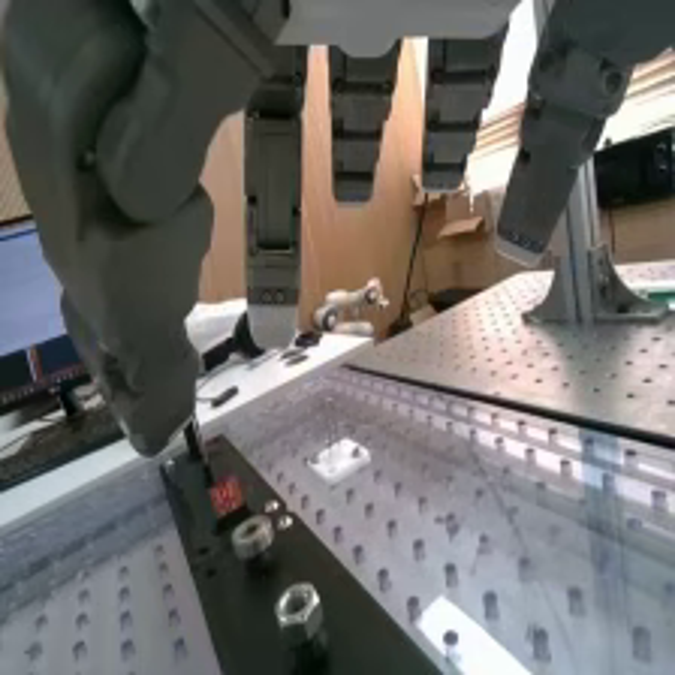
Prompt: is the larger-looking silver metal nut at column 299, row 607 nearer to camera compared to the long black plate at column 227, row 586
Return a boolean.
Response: True

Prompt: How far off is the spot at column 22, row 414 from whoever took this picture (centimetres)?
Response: It's about 116.3 cm away.

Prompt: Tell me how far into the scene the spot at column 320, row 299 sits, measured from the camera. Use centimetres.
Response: 302.9 cm or so.

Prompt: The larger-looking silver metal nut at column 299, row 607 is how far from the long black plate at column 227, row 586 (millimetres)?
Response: That's roughly 69 mm.

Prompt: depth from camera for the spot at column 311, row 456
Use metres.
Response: Looks like 0.356 m.

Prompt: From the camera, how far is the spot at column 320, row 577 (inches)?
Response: It's 8.7 in away.

